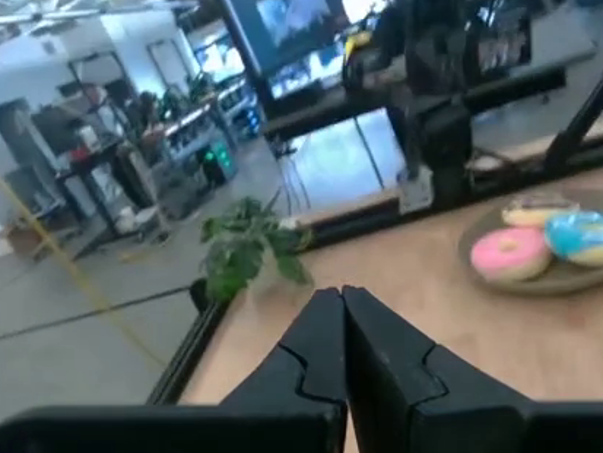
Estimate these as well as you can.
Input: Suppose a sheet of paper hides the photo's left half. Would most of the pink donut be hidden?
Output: no
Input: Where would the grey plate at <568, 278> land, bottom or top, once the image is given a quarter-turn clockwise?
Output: bottom
